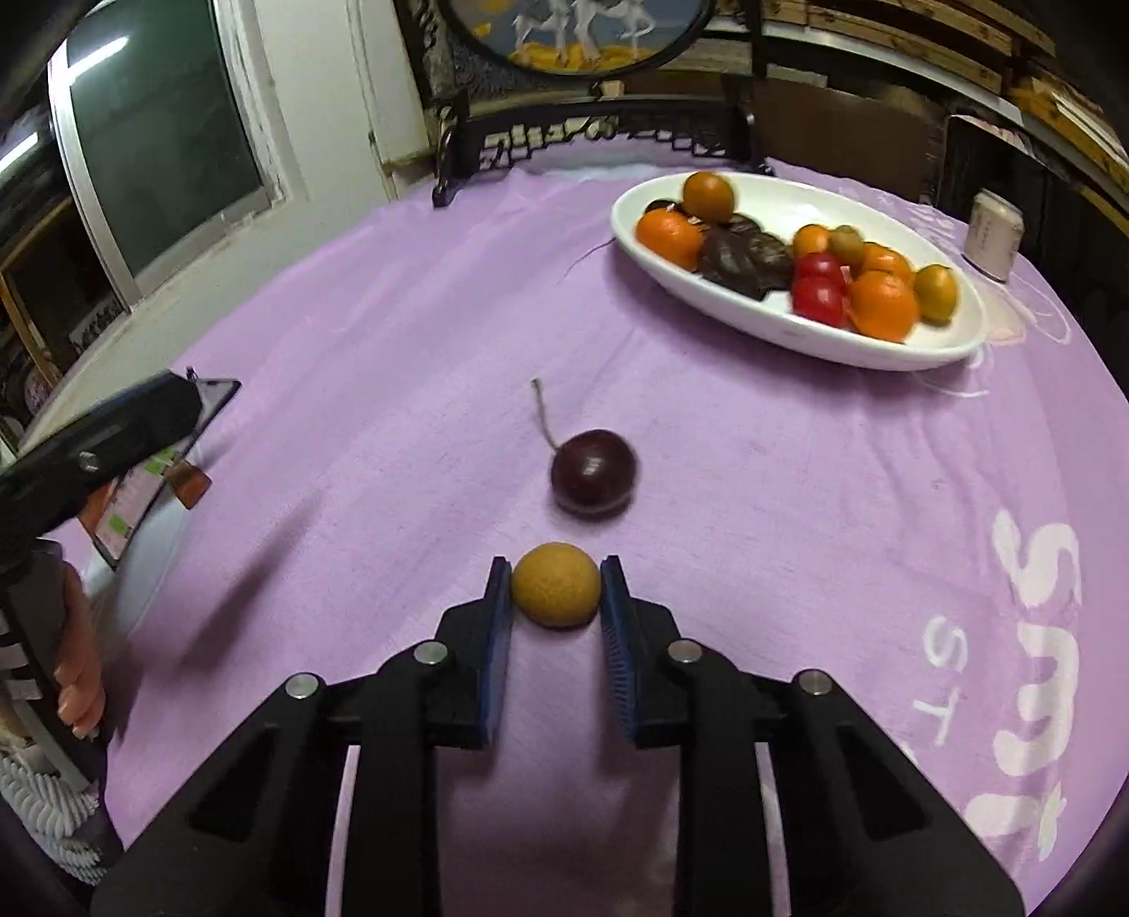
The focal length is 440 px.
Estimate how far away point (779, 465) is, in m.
0.151
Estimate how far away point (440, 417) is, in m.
0.187
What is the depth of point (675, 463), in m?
0.158
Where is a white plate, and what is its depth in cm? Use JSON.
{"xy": [782, 205], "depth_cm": 28.6}
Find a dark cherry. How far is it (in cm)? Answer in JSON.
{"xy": [593, 472], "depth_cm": 13.2}
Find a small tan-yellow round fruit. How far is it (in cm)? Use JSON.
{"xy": [554, 584], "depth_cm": 11.3}
